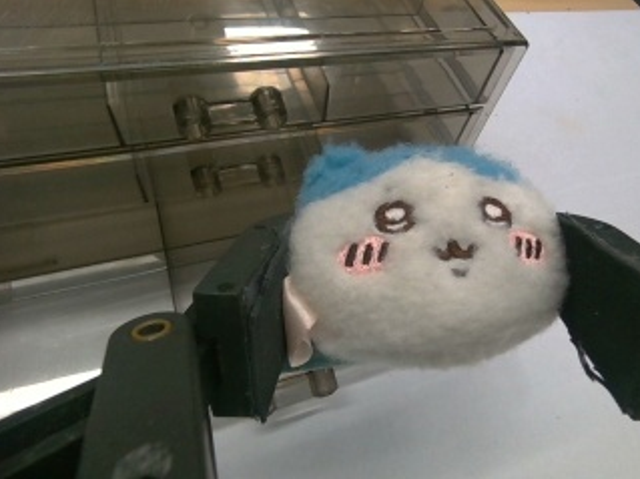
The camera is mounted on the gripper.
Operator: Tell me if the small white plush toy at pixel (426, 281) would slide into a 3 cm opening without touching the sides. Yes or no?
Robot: no
